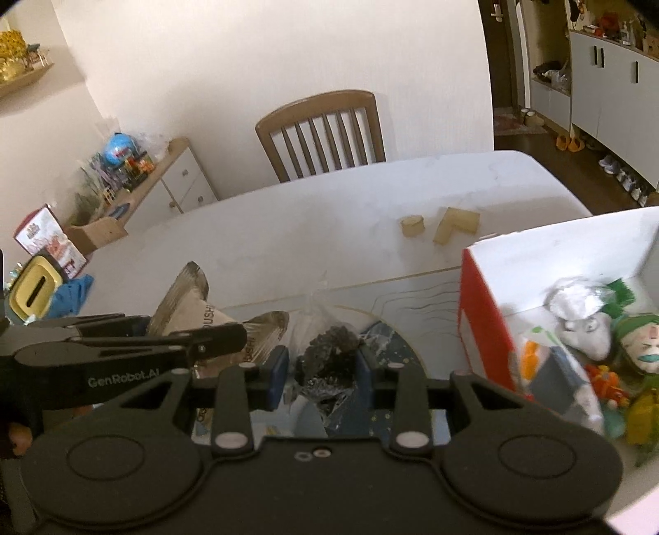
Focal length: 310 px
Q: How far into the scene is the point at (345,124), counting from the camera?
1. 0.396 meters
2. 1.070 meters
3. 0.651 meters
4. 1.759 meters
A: 2
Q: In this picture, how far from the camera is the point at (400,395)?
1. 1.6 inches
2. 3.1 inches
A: 2
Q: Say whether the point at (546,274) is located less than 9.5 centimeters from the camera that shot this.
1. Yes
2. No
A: 2
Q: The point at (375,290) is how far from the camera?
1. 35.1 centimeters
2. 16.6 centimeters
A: 1
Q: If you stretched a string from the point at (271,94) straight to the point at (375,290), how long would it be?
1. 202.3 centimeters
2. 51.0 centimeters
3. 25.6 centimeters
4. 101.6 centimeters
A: 4
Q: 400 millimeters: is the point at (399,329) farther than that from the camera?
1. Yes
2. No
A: 2
